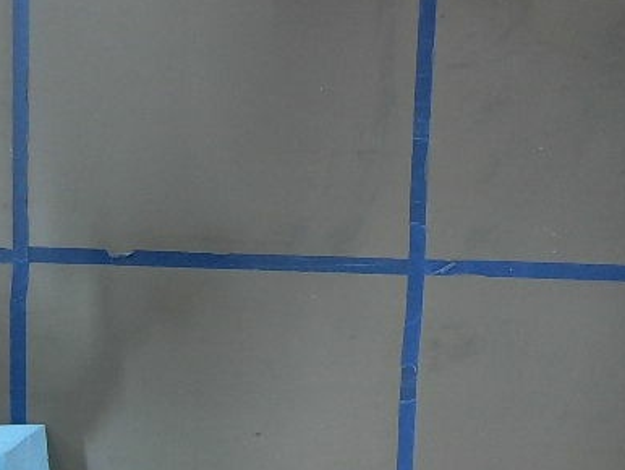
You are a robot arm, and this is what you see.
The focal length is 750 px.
In camera coordinates, point column 141, row 253 has a depth of 461 mm.
The range from the camera to point column 365, row 60 is 454 mm.
The distance between the lens and point column 28, row 383 is 466 mm.
The segment joining point column 141, row 253 and point column 365, row 60 has a length of 178 mm.
